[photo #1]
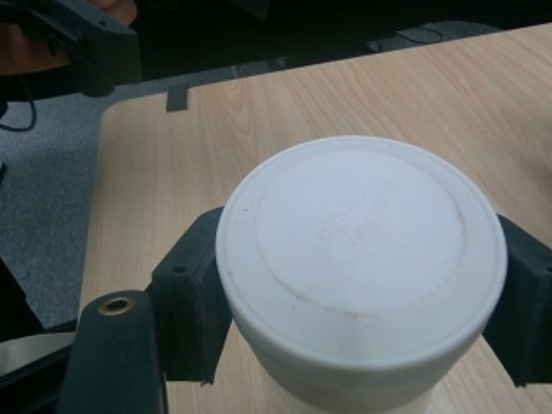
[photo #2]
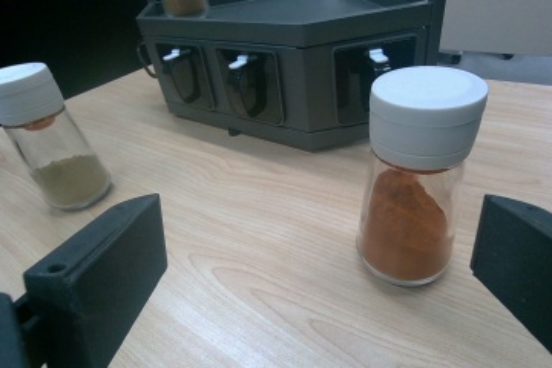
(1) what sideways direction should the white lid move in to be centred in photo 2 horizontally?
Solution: right
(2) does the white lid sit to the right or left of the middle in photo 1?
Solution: right
